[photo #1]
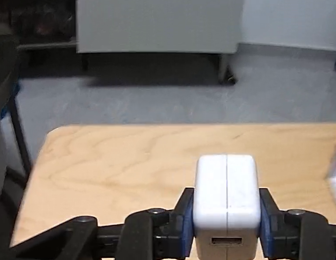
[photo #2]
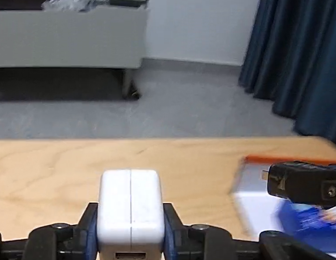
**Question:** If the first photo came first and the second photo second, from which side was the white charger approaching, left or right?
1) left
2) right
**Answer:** 2) right

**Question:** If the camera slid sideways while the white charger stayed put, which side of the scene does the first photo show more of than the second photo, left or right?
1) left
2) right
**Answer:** 1) left

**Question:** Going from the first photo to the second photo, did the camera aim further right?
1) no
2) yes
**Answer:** 2) yes

